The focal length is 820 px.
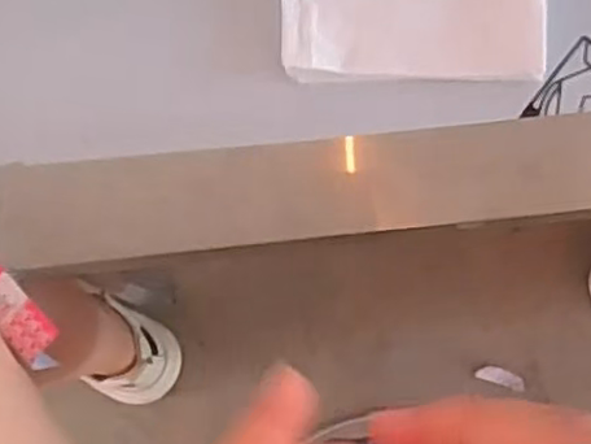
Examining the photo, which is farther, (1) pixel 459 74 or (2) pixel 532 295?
(2) pixel 532 295

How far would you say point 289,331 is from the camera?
892 millimetres

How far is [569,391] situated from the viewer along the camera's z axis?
85.1cm

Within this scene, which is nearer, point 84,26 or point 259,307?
point 84,26

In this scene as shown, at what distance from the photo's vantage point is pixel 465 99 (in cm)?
42.8

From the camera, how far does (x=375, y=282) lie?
34.59 inches

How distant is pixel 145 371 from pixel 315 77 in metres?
0.444

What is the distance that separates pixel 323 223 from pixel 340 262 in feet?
1.514

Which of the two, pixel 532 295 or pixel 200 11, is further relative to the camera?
pixel 532 295

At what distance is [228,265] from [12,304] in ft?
1.554

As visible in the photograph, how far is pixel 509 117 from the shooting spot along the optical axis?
42.6 cm

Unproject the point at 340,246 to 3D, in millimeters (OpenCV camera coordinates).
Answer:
(49, 27, 881)

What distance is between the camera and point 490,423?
0.612 feet

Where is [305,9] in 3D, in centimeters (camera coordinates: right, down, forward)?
(0.6, -10.6, 42.3)

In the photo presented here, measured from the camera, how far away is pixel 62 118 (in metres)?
0.432

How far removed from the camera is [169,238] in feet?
1.377

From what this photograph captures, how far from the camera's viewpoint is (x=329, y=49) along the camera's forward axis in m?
0.422

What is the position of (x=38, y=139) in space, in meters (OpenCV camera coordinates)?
(-0.128, -0.040, 0.428)

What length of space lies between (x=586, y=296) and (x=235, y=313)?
15.03 inches

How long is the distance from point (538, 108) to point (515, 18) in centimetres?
4.7

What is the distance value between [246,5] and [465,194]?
15.1 cm
